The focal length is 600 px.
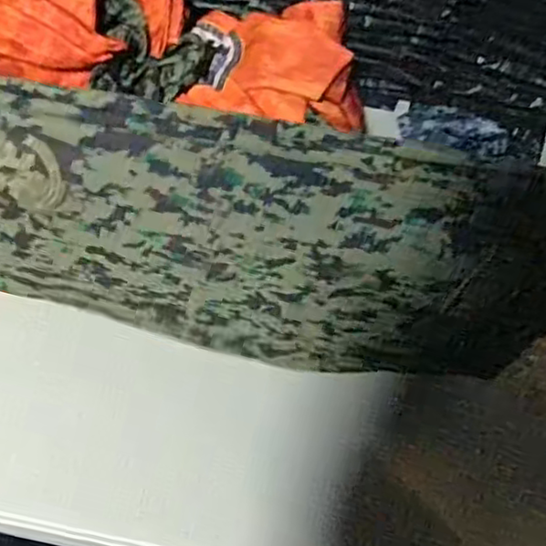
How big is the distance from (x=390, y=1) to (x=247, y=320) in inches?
11.78

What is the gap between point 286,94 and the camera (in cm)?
54.1

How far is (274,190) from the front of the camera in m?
0.37

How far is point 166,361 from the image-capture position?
1.806 feet

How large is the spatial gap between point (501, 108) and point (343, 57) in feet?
0.60

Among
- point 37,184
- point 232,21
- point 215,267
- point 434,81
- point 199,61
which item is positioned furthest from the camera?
point 434,81

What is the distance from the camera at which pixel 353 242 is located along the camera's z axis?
393 mm

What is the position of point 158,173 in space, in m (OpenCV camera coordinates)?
(-0.068, -0.057, 0.361)

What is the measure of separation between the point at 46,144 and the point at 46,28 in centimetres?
19.5

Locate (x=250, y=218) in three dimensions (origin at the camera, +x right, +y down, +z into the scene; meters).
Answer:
(-0.016, -0.031, 0.382)

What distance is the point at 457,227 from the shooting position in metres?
0.39

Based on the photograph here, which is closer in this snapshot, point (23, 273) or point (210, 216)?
point (210, 216)

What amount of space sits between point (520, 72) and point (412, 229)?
0.31 m

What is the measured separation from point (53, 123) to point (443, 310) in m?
0.27

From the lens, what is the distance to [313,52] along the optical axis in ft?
1.81

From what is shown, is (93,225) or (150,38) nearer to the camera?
(93,225)

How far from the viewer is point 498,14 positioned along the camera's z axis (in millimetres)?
588

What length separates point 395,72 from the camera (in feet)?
2.06

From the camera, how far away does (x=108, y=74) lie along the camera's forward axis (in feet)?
1.68

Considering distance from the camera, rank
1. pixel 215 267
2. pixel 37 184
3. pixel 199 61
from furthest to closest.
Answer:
pixel 199 61 → pixel 215 267 → pixel 37 184

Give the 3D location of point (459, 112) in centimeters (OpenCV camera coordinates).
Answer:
(16.7, -14.3, 65.6)

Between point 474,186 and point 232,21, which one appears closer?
point 474,186

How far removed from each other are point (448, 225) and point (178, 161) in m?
0.16
